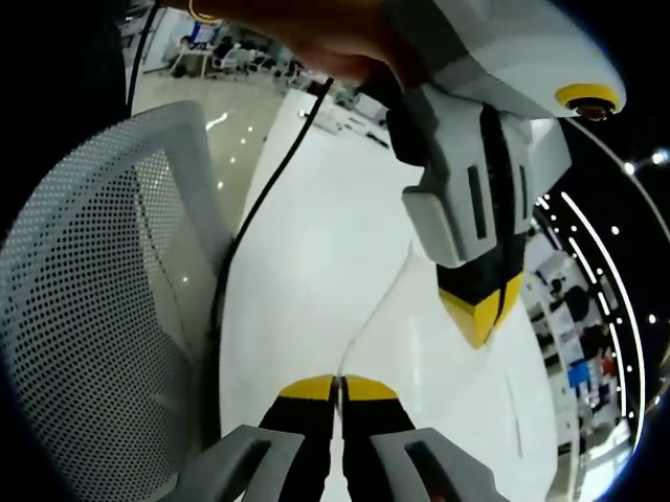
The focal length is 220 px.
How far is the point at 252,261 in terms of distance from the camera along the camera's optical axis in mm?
233

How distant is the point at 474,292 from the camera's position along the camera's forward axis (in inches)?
3.17

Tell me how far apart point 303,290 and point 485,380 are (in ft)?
1.260

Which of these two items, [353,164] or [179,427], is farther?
[353,164]

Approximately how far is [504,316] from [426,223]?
79 mm

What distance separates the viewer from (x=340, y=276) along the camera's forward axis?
0.287m

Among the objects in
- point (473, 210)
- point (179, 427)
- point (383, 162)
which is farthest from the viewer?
point (383, 162)

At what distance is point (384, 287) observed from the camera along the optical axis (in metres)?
0.321

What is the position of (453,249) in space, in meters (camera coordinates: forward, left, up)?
(0.072, -0.042, 0.007)

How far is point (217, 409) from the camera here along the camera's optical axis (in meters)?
0.138

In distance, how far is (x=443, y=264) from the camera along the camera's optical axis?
0.080 metres

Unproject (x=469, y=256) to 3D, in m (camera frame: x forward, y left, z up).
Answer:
(0.071, -0.049, 0.004)

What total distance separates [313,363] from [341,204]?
0.290m

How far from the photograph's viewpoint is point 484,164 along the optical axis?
0.061 metres

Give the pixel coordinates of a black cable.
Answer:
[262,199]

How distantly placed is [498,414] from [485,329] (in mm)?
408

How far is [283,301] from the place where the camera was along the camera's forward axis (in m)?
0.224

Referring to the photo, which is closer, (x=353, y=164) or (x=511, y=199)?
(x=511, y=199)
